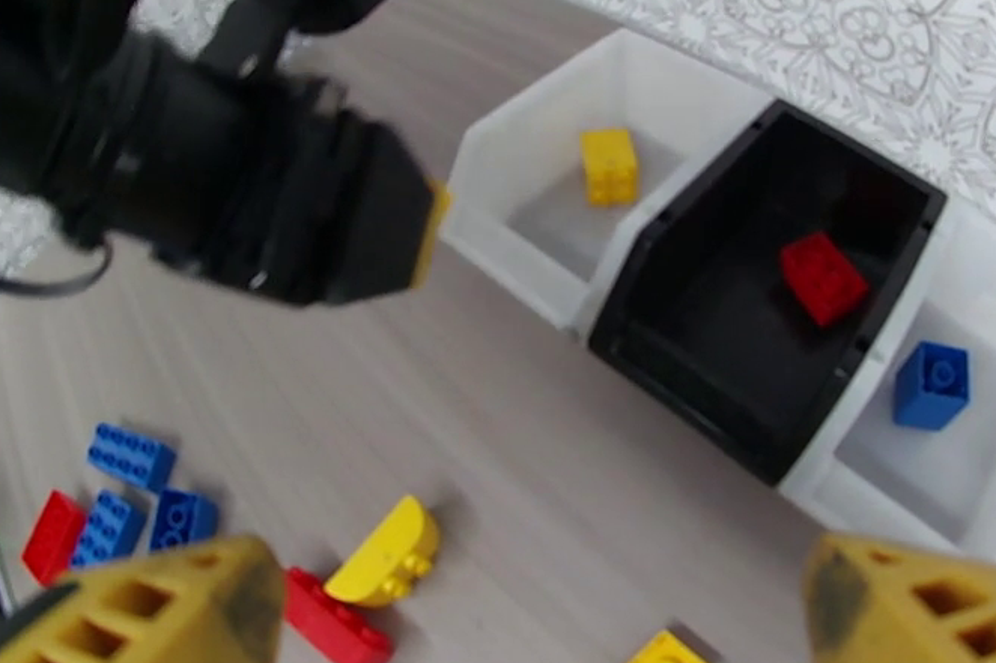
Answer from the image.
Please identify whether the red lego at (336, 630) or the yellow brick at (607, 152) is closer to the gripper's fingertips.
=> red lego
To reach the black container at (703, 323), which way would the red lego at (336, 630) need to slide across the image, right or left?
=> right
Which direction in the image, down or up, should the black container at (703, 323) be moved toward the yellow brick at (607, 152)?
=> up
How does the red lego at (336, 630) compare with the black container at (703, 323) in distance from the camera? Answer farther or closer.
=> closer
